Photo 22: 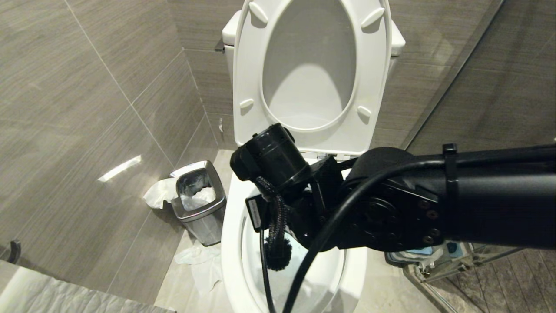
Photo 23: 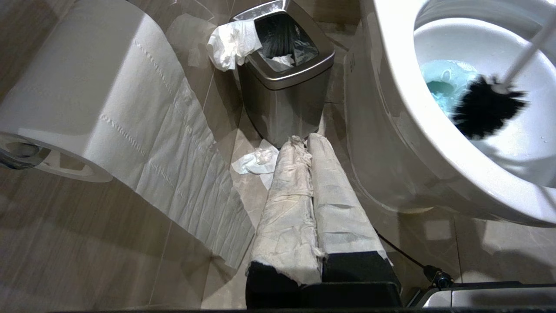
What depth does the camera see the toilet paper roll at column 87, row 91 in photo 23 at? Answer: Its depth is about 5.9 inches.
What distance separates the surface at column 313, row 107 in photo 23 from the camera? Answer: Around 28.5 inches.
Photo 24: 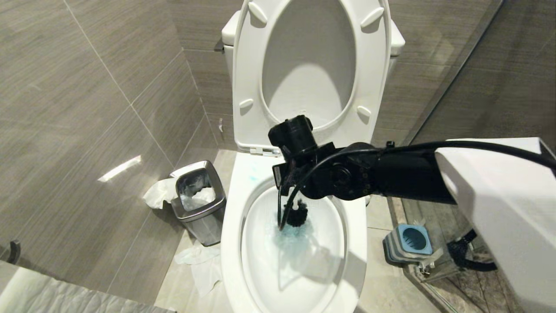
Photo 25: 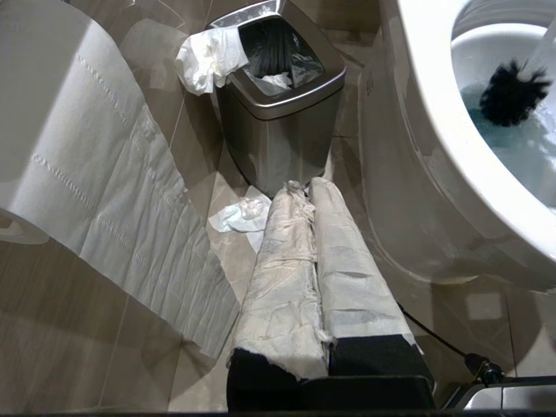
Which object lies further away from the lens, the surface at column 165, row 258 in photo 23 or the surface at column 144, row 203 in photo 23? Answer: The surface at column 165, row 258 in photo 23 is more distant.
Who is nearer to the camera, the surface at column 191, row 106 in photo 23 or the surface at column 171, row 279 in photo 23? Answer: The surface at column 191, row 106 in photo 23.
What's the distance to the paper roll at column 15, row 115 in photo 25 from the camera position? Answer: Roughly 5.9 inches.
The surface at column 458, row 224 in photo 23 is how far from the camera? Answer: About 30.4 inches from the camera.
